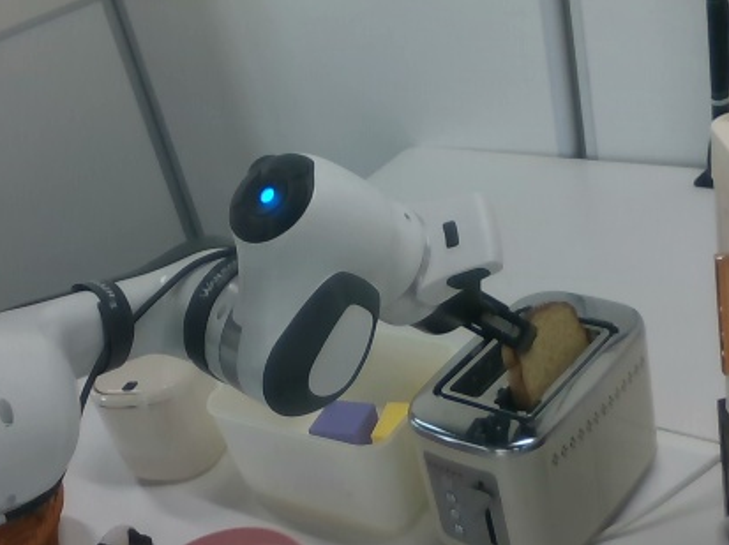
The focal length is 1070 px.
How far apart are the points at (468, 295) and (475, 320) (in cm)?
2.9
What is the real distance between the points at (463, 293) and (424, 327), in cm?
4.2
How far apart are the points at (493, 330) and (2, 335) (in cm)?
45.5
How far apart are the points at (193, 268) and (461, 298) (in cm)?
21.6
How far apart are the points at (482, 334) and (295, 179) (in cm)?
27.7
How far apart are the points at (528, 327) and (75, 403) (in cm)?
41.5
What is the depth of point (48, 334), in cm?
63.5
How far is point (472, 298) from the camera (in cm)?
87.4
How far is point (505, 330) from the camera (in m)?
0.892
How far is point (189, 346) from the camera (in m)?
0.791
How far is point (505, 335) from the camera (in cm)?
89.4
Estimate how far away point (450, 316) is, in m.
0.868
